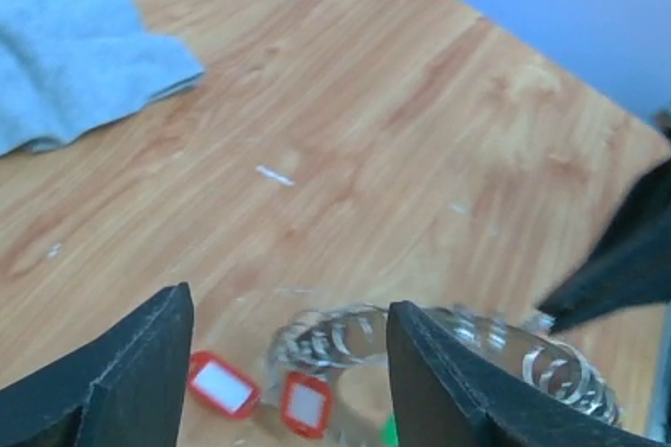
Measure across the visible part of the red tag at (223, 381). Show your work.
Actual span ≈ 2.2 cm
Endpoints: (209, 404), (233, 367)
Apparent span = √((233 − 209)² + (404 − 367)²) = 44 px
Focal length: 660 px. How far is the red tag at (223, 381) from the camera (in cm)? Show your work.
Depth = focal length × actual span ÷ apparent span = 660 × 2.2 ÷ 44 = 33.0 cm
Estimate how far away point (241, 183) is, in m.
0.43
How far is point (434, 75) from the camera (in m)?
0.59
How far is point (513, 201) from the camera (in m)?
0.52
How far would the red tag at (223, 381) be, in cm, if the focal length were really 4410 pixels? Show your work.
Depth = focal length × actual span ÷ apparent span = 4410 × 2.2 ÷ 44 = 220.5 cm
